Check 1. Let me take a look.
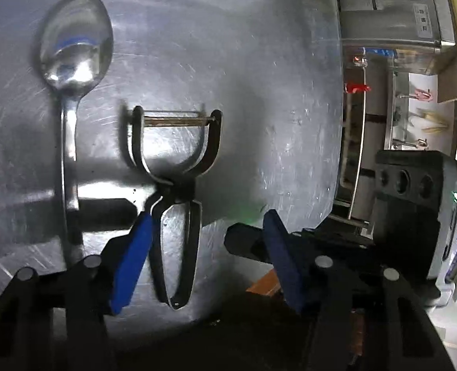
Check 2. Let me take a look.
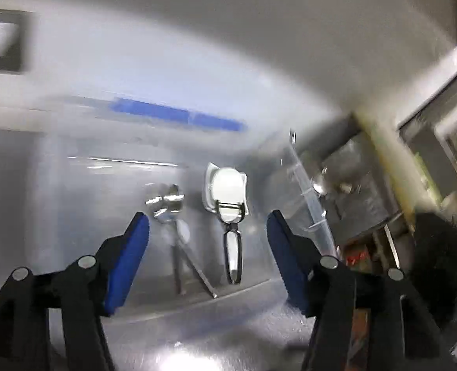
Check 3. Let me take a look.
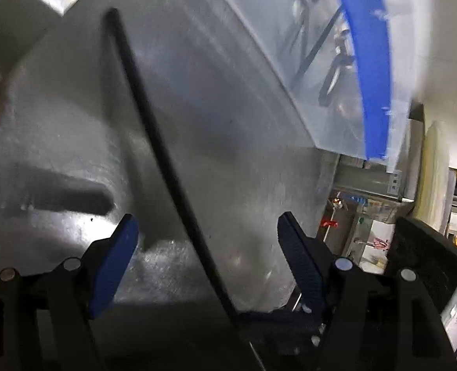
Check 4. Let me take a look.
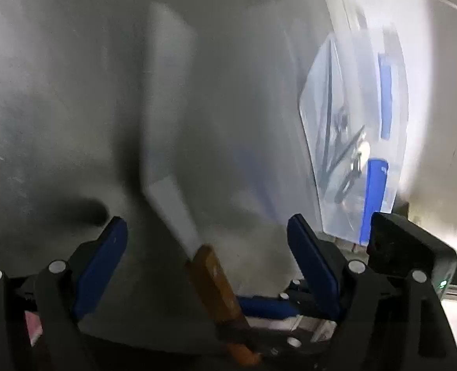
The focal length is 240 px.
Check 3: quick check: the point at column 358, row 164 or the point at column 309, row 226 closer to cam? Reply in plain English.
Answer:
The point at column 309, row 226, I think.
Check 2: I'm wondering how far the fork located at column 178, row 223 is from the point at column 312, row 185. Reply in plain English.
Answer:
It comes to 0.229 m.
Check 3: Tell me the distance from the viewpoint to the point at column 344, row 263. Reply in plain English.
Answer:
Roughly 0.082 m from the viewpoint.
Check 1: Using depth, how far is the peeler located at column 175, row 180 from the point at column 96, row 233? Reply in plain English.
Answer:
The distance is about 0.055 m.
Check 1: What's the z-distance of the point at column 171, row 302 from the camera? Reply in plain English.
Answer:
The point at column 171, row 302 sits about 0.160 m away.
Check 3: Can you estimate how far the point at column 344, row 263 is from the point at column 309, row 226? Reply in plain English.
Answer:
About 0.370 m, straight-line.
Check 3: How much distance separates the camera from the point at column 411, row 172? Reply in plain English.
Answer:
Approximately 0.436 m.
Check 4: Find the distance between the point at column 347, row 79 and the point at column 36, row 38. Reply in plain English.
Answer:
I get 0.476 m.
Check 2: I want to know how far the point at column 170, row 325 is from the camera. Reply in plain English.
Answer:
I'd estimate 0.273 m.
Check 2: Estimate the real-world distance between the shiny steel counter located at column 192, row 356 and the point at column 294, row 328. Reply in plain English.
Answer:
Around 0.214 m, point to point.
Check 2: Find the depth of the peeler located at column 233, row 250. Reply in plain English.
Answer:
It's about 0.340 m away.
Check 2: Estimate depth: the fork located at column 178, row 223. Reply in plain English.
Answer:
0.348 m or so.
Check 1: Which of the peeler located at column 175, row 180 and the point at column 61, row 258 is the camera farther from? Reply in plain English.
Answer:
The peeler located at column 175, row 180 is the more distant one.
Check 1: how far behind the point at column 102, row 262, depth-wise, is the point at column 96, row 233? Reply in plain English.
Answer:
Around 0.032 m, I think.
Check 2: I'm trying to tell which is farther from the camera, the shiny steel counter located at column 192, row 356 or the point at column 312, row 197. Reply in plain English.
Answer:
The point at column 312, row 197.
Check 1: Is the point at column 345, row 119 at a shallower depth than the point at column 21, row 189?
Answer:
no
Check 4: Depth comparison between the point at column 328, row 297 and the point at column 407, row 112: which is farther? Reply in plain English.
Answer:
The farther one is the point at column 407, row 112.
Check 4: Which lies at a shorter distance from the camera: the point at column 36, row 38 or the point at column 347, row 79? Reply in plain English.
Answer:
The point at column 36, row 38 is closer to the camera.
